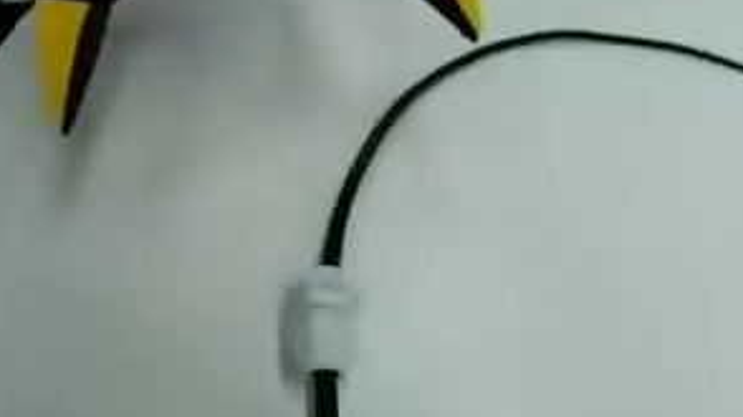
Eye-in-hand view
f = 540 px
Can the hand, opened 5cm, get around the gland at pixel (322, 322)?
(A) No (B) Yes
(B)
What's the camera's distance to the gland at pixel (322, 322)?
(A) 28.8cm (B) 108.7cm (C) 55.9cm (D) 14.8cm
(D)
